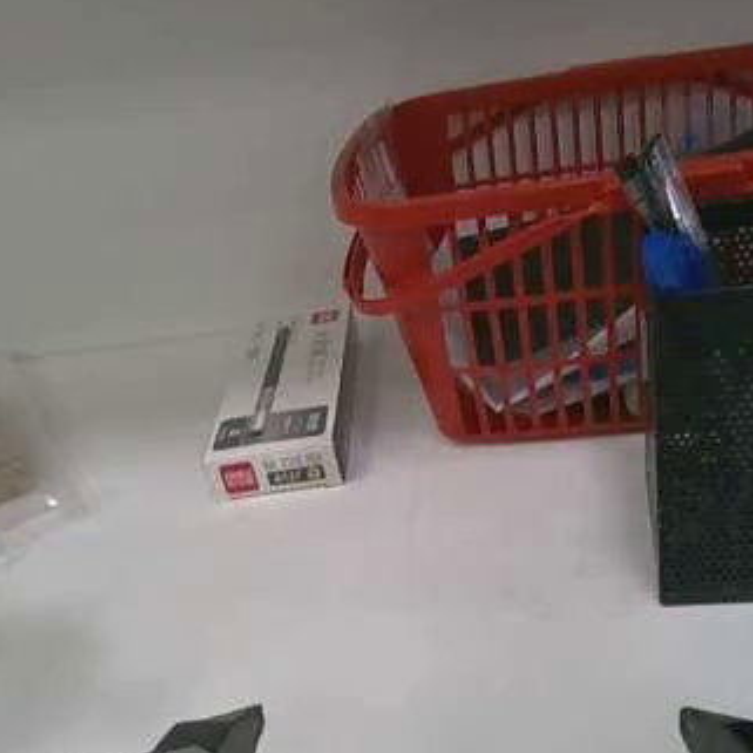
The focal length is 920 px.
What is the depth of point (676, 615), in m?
0.298
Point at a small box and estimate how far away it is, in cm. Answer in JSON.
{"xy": [280, 437], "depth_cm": 39.0}
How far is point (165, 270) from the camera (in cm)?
52.9
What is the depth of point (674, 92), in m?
0.450
